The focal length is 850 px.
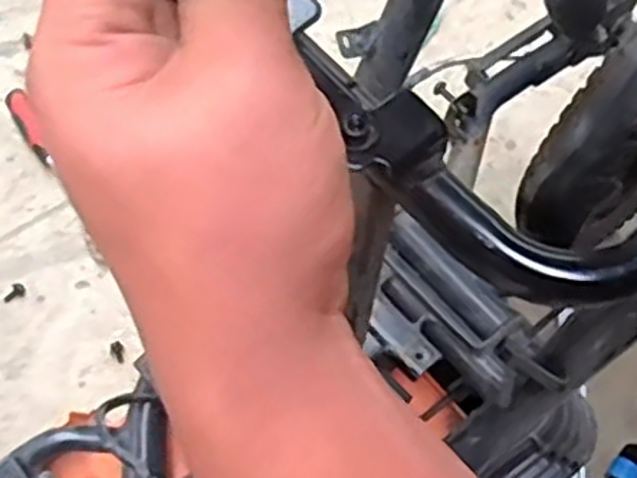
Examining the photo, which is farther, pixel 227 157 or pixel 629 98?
pixel 629 98

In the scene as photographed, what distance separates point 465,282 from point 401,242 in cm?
5.2

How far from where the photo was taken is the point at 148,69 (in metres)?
0.191

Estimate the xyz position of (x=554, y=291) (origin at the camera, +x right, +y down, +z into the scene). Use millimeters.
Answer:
(70, 16, 251)

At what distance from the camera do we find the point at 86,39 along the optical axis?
19.0cm

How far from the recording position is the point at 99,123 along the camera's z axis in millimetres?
187

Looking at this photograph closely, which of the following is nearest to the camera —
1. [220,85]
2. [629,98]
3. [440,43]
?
[220,85]

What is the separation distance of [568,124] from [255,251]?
47.4 cm

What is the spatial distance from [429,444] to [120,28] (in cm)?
12.9

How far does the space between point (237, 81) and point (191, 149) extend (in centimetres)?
1.8

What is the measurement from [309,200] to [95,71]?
0.055 meters

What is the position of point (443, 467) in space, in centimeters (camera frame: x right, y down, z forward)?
(3.3, 6.0, 22.1)

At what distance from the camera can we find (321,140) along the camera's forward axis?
0.194 metres

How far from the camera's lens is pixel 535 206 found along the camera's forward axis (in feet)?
2.182

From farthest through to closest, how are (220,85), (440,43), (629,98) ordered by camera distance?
(440,43) → (629,98) → (220,85)

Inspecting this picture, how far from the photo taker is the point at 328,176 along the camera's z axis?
0.195 m

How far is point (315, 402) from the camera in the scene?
20.0 cm

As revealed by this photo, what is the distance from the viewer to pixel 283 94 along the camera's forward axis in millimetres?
190

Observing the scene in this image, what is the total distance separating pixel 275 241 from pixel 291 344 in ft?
0.081

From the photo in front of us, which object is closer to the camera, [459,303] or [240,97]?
[240,97]

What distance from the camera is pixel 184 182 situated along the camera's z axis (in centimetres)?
18.6

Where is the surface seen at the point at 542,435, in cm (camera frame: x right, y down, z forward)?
(16.6, 14.6, 62.6)

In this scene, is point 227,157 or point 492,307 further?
point 492,307
